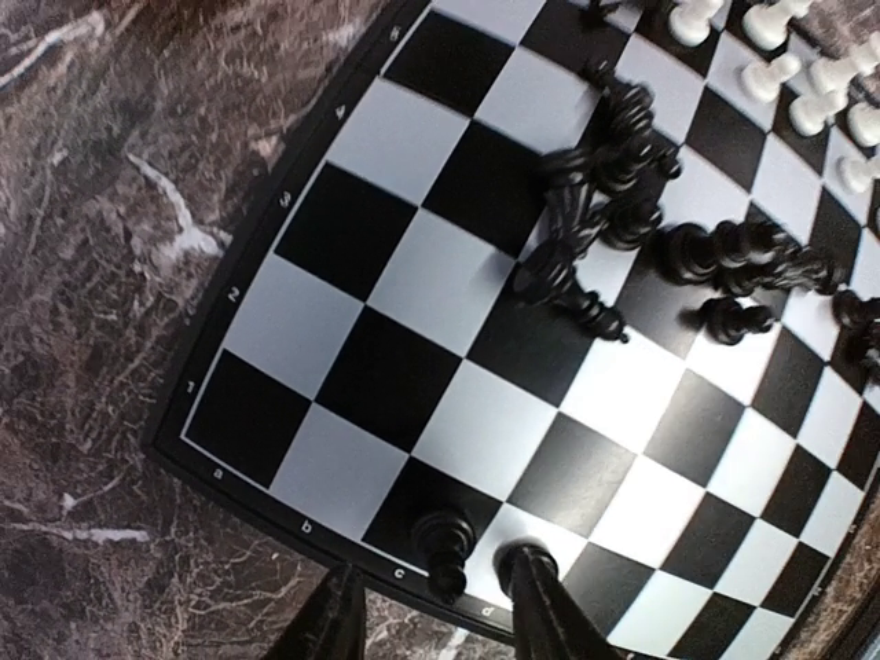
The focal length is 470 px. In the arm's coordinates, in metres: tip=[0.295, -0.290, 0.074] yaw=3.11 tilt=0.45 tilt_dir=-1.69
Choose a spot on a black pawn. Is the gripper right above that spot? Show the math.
Black pawn: at (732, 322)
Going straight down, the gripper lands at: (435, 542)
Error right in the picture ≈ 0.091 m
Error up in the picture ≈ 0.056 m
Picture right, in the arm's axes = (cos(yaw), sin(yaw)) = (cos(3.11), sin(3.11)) = (-1.000, 0.032)
Picture up, in the arm's axes = (-sin(yaw), cos(yaw)) = (-0.032, -1.000)
Move = error right * picture right + error up * picture up = 0.091 * (-1.000, 0.032) + 0.056 * (-0.032, -1.000) = (-0.093, -0.053) m
Goal = tip + move = (0.295, -0.290) + (-0.093, -0.053) = (0.202, -0.343) m
Length of the move = sqrt((-0.093)^2 + (-0.053)^2) = 0.107 m
Lined up (within 0.02 m)? 0.107 >= 0.02, so no
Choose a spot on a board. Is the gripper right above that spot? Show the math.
Board: at (365, 381)
Going straight down, the gripper lands at: (435, 542)
Error right in the picture ≈ -0.019 m
Error up in the picture ≈ 0.041 m
Picture right, in the arm's axes = (cos(yaw), sin(yaw)) = (cos(3.11), sin(3.11)) = (-1.000, 0.032)
Picture up, in the arm's axes = (-sin(yaw), cos(yaw)) = (-0.032, -1.000)
Move = error right * picture right + error up * picture up = -0.019 * (-1.000, 0.032) + 0.041 * (-0.032, -1.000) = (0.018, -0.042) m
Goal = tip + move = (0.295, -0.290) + (0.018, -0.042) = (0.313, -0.332) m
Length of the move = sqrt(0.018^2 + (-0.042)^2) = 0.046 m
Lined up (within 0.02 m)? 0.046 >= 0.02, so no
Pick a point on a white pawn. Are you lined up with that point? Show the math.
White pawn: at (762, 79)
Going straight down, the gripper lands at: (435, 542)
Error right in the picture ≈ 0.122 m
Error up in the picture ≈ 0.144 m
Picture right, in the arm's axes = (cos(yaw), sin(yaw)) = (cos(3.11), sin(3.11)) = (-1.000, 0.032)
Picture up, in the arm's axes = (-sin(yaw), cos(yaw)) = (-0.032, -1.000)
Move = error right * picture right + error up * picture up = 0.122 * (-1.000, 0.032) + 0.144 * (-0.032, -1.000) = (-0.127, -0.140) m
Goal = tip + move = (0.295, -0.290) + (-0.127, -0.140) = (0.168, -0.430) m
Length of the move = sqrt((-0.127)^2 + (-0.140)^2) = 0.189 m
Lined up (within 0.02 m)? 0.189 >= 0.02, so no
